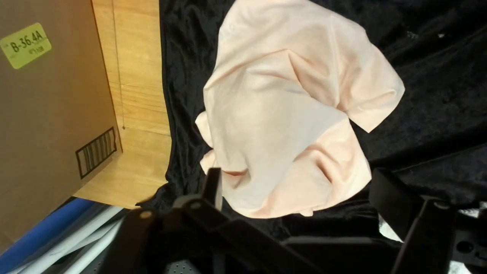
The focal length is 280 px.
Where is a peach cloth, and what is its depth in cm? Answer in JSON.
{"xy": [303, 74], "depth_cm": 27.3}
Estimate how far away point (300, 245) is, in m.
0.094
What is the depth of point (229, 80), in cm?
27.1
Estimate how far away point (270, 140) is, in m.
0.256
